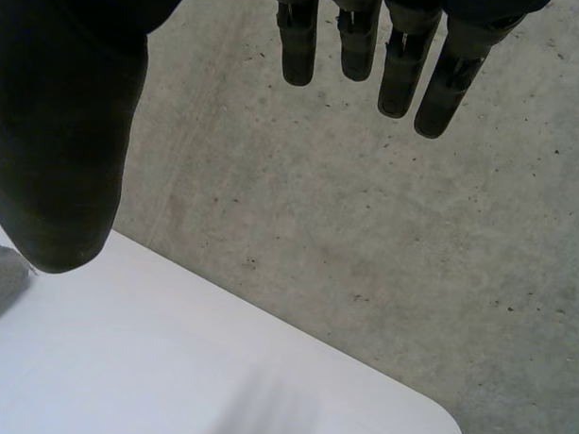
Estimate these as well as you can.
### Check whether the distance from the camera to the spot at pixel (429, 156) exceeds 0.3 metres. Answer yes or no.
yes

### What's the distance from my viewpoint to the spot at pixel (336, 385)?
59 centimetres

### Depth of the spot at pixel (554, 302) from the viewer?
61 centimetres

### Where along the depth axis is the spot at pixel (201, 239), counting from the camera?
72 centimetres

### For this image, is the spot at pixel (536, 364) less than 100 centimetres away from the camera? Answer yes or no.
yes

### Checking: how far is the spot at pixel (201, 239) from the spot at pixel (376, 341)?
38 centimetres

